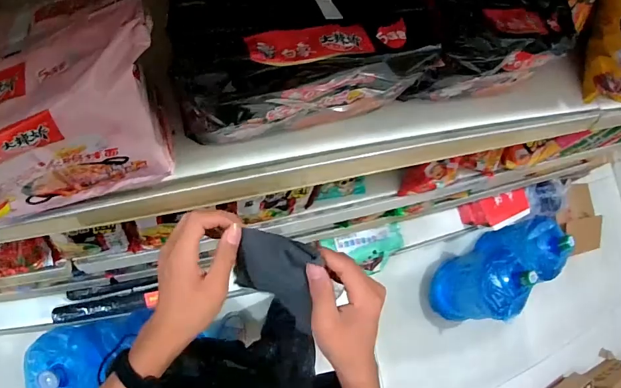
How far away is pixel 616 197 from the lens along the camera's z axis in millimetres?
1477

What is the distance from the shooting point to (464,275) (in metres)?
1.241

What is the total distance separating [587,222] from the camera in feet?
4.525

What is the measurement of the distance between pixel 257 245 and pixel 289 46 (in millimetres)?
185

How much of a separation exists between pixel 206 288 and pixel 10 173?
19.5 centimetres

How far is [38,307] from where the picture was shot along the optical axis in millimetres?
984

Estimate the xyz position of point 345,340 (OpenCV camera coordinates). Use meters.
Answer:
(0.034, 0.134, 0.357)

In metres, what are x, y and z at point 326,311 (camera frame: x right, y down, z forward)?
(0.016, 0.107, 0.363)

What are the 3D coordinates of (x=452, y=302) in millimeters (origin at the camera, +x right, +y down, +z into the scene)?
(481, 362, 1273)

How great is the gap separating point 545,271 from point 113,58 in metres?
1.328

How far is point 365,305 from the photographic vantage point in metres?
0.352

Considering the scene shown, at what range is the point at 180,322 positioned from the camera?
13.50 inches

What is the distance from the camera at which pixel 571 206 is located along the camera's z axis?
1390mm

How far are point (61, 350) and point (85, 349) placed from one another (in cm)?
7.0

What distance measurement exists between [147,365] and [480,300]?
110.2cm

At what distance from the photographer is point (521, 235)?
1.191 m

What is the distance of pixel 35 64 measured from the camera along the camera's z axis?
0.213m
